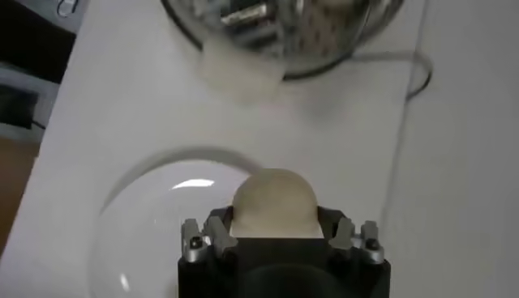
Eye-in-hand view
I'd like to know which is nearer the camera: the surface at 271,247 or the surface at 33,34. -> The surface at 271,247.
Estimate the camera's range to the surface at 383,181. Use m. -> 0.52 m.
Distance of the surface at 92,59 relative to the surface at 383,181 (m)? -> 0.56 m.
